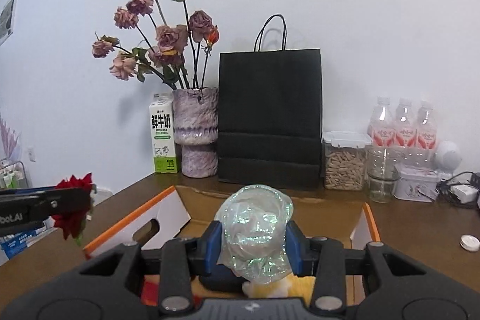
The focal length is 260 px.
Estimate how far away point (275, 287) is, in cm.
23.7
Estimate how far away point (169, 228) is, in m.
0.407
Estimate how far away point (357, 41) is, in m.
0.583
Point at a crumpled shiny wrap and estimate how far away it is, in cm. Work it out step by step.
Pixel: (256, 228)
Endpoints: (253, 283), (254, 184)
Apparent span = √((254 − 253)² + (283 − 184)²) = 99 px
Actual span ≈ 5.6 cm
Distance from the camera = focal length × actual span / apparent span = 260 × 5.6 / 99 = 14.7 cm
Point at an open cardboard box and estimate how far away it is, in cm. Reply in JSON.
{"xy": [183, 214], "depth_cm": 45.3}
